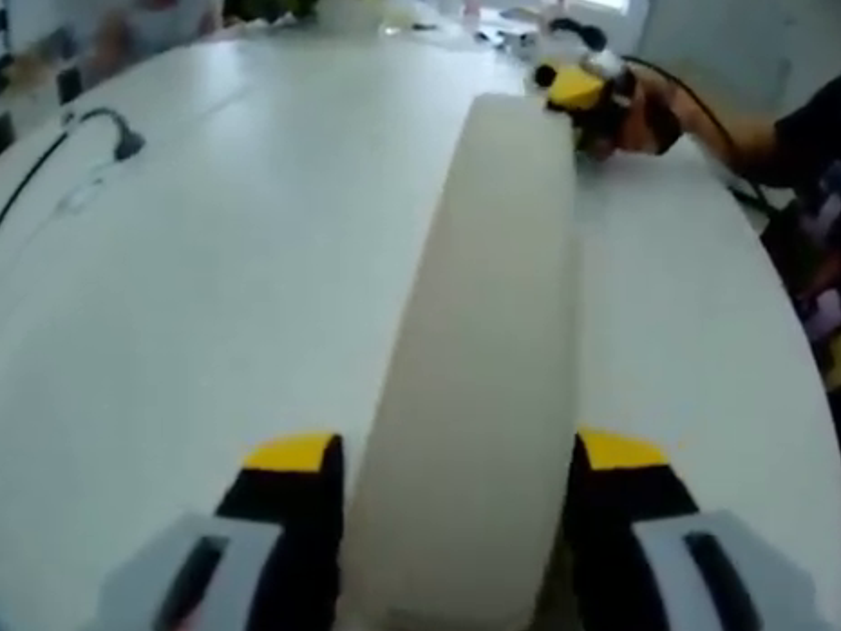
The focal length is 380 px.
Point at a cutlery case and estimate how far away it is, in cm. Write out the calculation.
Position in the image: (474, 366)
Edge pixels: (392, 347), (575, 393)
Size in pixels = sqrt((575 - 392)**2 + (393 - 347)**2) = 189 px
True size ~ 5.5 cm
Depth = focal length * true size / size in pixels = 380 * 5.5 / 189 = 11.1 cm
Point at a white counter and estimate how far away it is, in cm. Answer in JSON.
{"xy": [176, 311], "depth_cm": 14.6}
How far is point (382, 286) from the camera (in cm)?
17.7
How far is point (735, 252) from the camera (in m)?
0.24
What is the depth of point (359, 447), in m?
0.12
